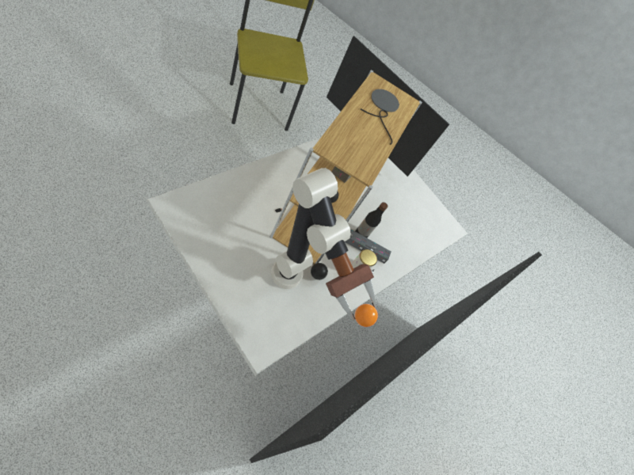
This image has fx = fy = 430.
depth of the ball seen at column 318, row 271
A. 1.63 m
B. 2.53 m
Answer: A
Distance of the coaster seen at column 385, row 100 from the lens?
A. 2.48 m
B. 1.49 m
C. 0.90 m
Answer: B
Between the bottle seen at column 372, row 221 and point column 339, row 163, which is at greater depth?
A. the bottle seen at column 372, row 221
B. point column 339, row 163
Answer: A
